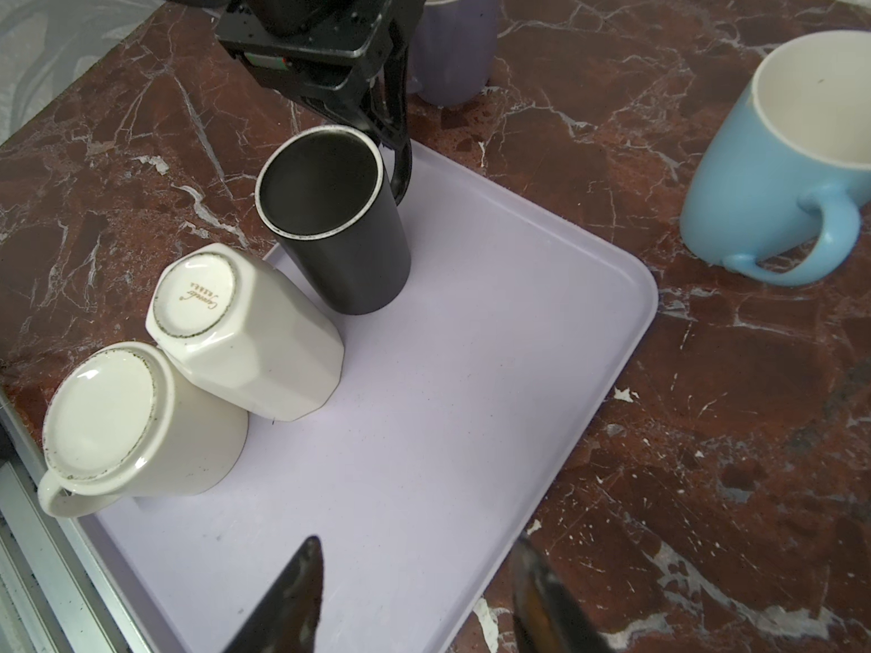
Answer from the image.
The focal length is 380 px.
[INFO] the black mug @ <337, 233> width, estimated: 0.07 meters
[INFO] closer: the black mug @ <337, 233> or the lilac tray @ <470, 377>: The black mug
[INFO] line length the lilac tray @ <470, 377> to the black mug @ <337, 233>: 0.13 meters
